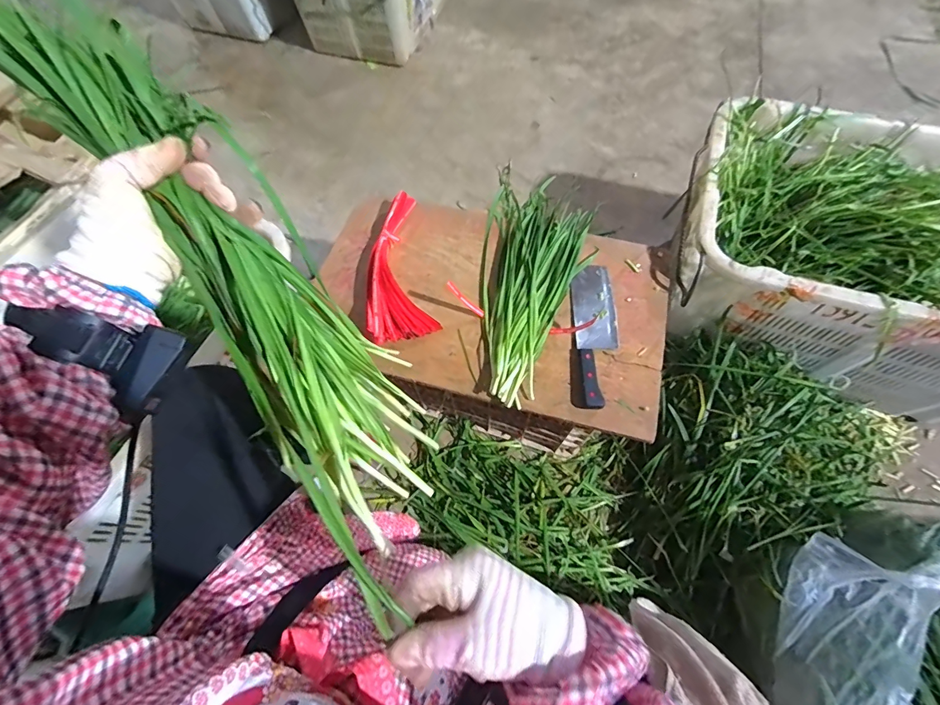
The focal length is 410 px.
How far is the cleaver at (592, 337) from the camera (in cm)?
67.0
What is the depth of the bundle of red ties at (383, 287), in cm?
72.7
